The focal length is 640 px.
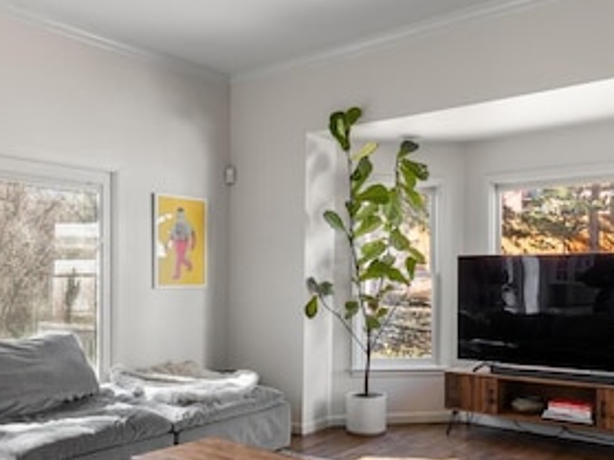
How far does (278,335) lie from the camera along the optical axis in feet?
16.1

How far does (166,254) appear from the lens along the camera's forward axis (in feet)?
15.6

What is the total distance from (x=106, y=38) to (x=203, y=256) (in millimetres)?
1714

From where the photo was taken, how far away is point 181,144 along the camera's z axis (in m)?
4.94

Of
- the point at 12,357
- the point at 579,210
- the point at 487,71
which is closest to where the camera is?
the point at 12,357

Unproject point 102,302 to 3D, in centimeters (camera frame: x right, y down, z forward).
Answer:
(-141, 51, 436)

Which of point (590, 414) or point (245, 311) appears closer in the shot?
point (590, 414)

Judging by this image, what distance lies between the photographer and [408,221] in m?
5.31

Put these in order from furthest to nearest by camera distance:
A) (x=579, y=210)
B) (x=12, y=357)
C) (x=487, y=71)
(x=579, y=210) → (x=487, y=71) → (x=12, y=357)

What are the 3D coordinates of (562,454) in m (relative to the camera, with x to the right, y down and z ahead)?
(1.71, 1.52, 4.27)

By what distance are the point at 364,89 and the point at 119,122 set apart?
5.65 ft

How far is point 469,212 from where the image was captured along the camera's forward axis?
17.4ft

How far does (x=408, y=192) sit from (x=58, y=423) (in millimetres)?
2920

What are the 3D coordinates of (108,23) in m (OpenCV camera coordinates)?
(-1.27, -1.30, 4.19)

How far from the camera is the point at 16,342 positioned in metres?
3.53

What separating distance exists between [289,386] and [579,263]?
224cm

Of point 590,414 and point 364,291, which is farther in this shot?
point 364,291

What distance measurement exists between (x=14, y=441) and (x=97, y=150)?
2.14 m

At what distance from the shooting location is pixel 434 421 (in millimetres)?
5150

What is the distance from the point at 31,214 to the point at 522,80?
311cm

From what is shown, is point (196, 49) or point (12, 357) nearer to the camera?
point (12, 357)

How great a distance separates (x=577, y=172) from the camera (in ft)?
15.8

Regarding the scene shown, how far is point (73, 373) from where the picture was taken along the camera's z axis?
357cm
